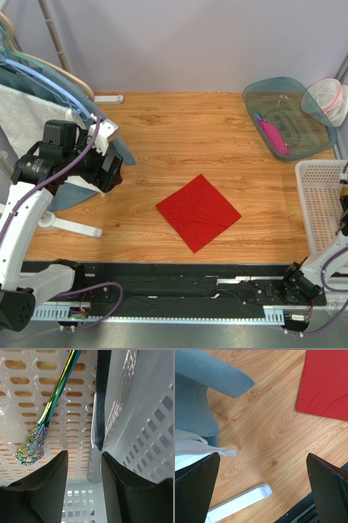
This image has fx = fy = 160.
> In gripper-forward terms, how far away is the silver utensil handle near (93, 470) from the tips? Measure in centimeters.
0.9 centimeters
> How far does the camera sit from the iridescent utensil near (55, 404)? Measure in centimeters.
10.2 centimeters
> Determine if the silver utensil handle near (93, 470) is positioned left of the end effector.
No
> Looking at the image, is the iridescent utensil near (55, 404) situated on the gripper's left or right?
Left
